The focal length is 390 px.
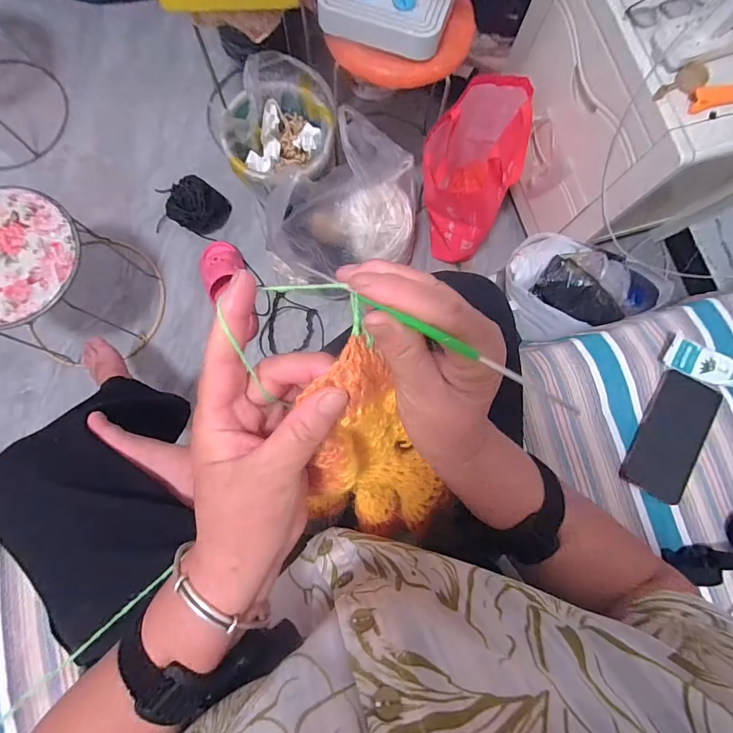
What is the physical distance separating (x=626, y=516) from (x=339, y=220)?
782 mm

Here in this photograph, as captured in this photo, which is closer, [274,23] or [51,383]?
[274,23]

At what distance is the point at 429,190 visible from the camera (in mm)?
883

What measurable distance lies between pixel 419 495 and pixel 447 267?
0.925m

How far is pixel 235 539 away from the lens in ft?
0.614

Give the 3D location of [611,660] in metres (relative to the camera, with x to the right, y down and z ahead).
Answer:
(0.113, 0.136, 0.181)

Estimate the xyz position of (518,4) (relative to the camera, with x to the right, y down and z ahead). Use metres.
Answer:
(0.379, -0.900, 0.975)

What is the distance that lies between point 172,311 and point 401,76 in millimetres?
776

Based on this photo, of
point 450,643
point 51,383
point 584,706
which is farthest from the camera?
point 51,383

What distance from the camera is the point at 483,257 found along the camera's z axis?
1146 millimetres

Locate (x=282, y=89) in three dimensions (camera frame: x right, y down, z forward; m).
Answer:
(-0.199, -0.658, 0.931)

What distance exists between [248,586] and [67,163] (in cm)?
147.6

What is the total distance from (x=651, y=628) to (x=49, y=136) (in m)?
1.723

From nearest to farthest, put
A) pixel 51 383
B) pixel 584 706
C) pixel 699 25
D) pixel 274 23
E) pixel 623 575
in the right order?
pixel 584 706, pixel 623 575, pixel 699 25, pixel 274 23, pixel 51 383

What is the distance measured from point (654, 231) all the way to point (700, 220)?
104 mm

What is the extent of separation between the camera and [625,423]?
52.5 centimetres

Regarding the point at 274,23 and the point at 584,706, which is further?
the point at 274,23

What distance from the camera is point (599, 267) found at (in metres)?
0.845

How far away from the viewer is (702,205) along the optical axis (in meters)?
1.042

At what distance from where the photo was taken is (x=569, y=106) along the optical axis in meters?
0.867

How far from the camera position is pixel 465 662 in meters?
0.182

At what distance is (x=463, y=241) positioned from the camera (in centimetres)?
99.2

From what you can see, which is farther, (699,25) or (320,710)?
(699,25)
